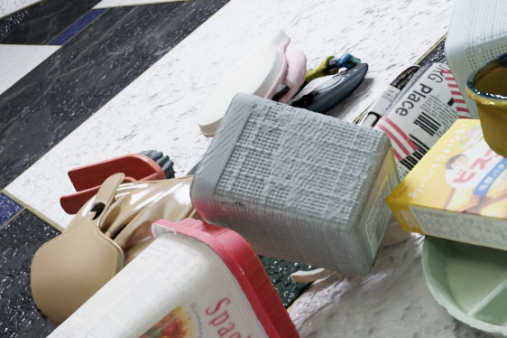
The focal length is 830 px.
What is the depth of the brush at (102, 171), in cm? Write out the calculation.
Edges: (59, 201), (171, 160)
Actual span across the line of sight ≈ 12.9 cm
Span in pixels = √((171 − 59)² + (201 − 160)²) = 119 px
Depth = focal length × actual span / span in pixels = 830 × 12.9 / 119 = 90.0 cm
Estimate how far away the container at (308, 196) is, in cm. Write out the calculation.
Edges: (197, 165), (392, 219)
Actual span across the line of sight ≈ 13.9 cm
Span in pixels = √((392 − 197)² + (219 − 165)²) = 202 px
Depth = focal length × actual span / span in pixels = 830 × 13.9 / 202 = 57.1 cm
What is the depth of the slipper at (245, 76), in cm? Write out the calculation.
Edges: (198, 126), (302, 52)
Actual span across the line of sight ≈ 13.1 cm
Span in pixels = √((302 − 198)² + (126 − 52)²) = 128 px
Depth = focal length × actual span / span in pixels = 830 × 13.1 / 128 = 84.9 cm
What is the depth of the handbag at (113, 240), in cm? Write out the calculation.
Edges: (33, 300), (190, 176)
Actual span across the line of sight ≈ 17.3 cm
Span in pixels = √((190 − 33)² + (300 − 176)²) = 200 px
Depth = focal length × actual span / span in pixels = 830 × 17.3 / 200 = 71.8 cm
